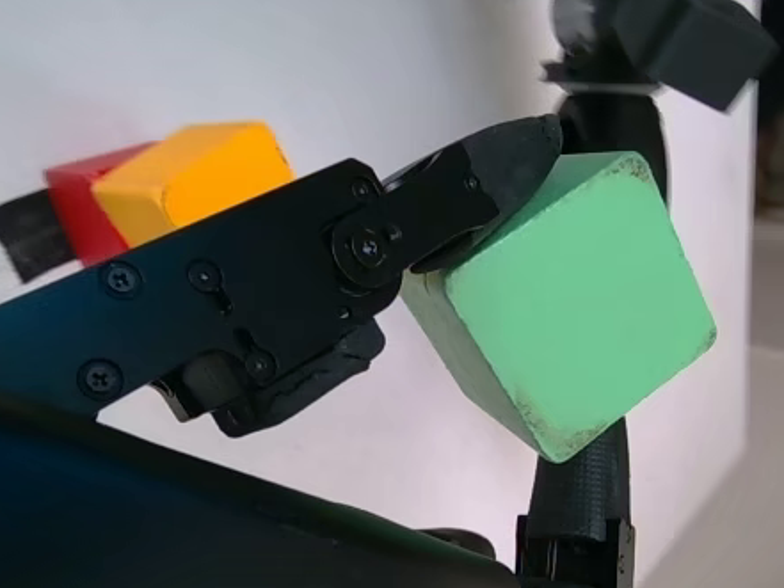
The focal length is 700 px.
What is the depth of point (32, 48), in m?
0.256
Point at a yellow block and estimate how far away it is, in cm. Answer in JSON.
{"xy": [210, 166], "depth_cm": 21.9}
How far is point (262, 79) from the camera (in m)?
0.322
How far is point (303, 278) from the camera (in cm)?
8.5
